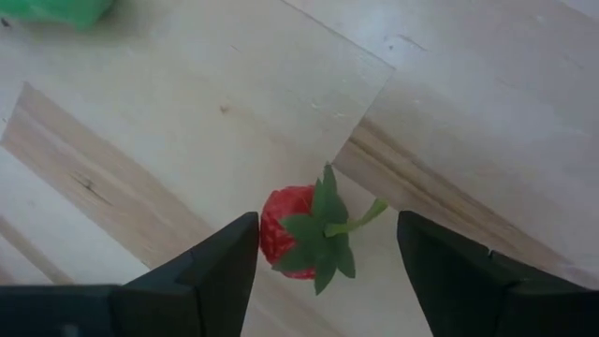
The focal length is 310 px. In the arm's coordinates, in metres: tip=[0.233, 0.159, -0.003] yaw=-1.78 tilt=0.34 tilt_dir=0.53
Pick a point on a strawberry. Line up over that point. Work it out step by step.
Strawberry: pixel (298, 235)
Where the gripper would land: (330, 222)
Error right in the image ≈ -0.009 m
Error up in the image ≈ -0.002 m
Image right, in the arm's axes = (cos(yaw), sin(yaw)) = (cos(-1.78), sin(-1.78)) = (-0.208, -0.978)
Image up, in the arm's axes = (-sin(yaw), cos(yaw)) = (0.978, -0.208)
Move = error right · image right + error up · image up = -0.009 · (-0.208, -0.978) + (-0.002) · (0.978, -0.208) = (0.000, 0.009) m
Target = tip + move = (0.233, 0.159) + (0.000, 0.009) = (0.233, 0.168) m
Length of the move = √(0.000² + 0.009²) = 0.009 m
Lined up to begin with (within 0.02 m)? 0.009 < 0.02, so yes
